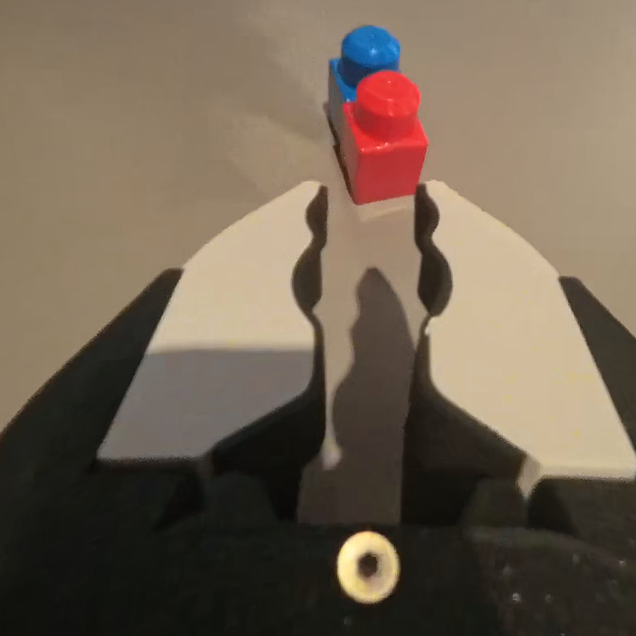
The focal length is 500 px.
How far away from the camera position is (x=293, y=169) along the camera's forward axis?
0.24 meters

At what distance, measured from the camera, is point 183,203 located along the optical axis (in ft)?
0.76

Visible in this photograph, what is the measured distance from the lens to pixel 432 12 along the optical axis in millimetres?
292

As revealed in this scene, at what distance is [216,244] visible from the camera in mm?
102

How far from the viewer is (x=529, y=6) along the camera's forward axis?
29.6 centimetres

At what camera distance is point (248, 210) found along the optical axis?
23.1cm

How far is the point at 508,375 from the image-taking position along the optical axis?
7.5cm

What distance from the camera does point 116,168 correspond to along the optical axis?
24.1 cm

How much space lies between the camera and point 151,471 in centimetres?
6.9
